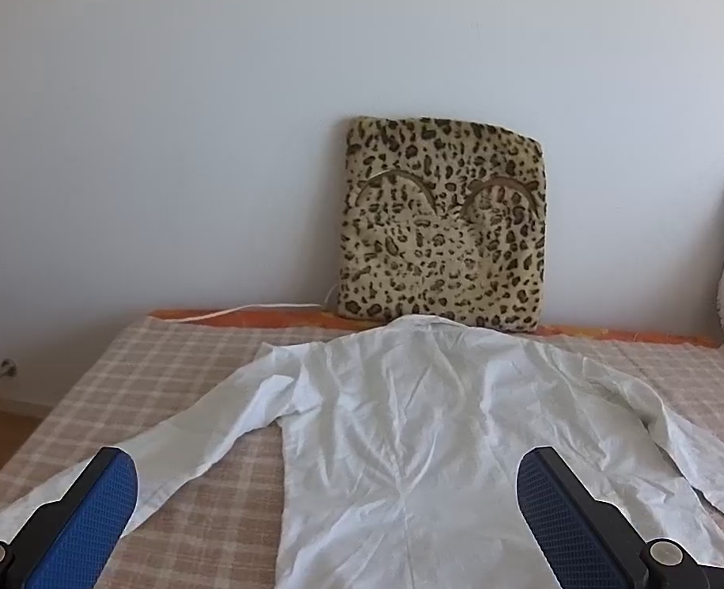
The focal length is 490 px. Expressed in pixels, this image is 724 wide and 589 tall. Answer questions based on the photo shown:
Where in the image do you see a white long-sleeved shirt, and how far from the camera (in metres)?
(416, 485), 0.416 metres

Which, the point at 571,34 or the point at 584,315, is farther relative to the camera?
the point at 584,315

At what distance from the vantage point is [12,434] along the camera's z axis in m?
0.874

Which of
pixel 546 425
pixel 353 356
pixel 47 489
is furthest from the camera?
pixel 353 356

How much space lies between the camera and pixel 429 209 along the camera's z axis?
790 millimetres

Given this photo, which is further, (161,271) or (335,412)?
(161,271)

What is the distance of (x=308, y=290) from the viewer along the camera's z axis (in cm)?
85.9

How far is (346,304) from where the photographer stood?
0.798 meters

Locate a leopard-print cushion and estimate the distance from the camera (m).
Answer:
(444,236), 0.792 m

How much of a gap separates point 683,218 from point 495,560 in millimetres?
837

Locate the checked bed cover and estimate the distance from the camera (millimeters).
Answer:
(147,390), 541 millimeters

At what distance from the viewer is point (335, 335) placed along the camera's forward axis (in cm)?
73.6

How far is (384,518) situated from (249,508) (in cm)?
11.4

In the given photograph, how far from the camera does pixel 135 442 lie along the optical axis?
0.433 metres

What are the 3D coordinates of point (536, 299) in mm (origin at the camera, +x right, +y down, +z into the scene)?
(296, 7, 782)

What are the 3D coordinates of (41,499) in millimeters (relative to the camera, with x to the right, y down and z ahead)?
(-283, 181, 334)

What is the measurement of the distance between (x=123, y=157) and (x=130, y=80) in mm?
143

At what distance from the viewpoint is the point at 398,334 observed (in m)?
0.699

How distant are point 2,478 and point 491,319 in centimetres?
72.6

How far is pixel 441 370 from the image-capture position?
2.031ft
